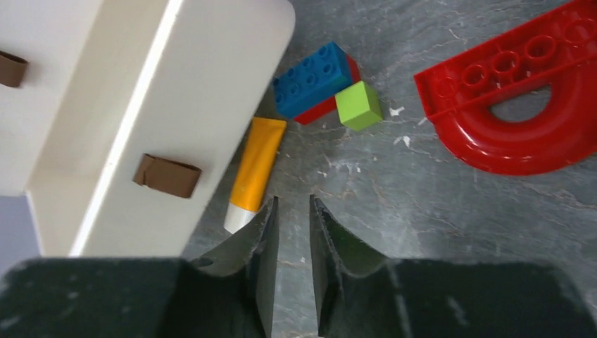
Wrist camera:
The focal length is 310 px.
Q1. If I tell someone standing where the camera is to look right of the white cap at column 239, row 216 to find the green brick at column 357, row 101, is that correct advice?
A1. yes

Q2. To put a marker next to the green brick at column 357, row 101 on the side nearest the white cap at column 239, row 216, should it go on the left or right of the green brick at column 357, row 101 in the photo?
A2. left

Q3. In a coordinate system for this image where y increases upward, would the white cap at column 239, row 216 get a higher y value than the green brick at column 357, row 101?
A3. no

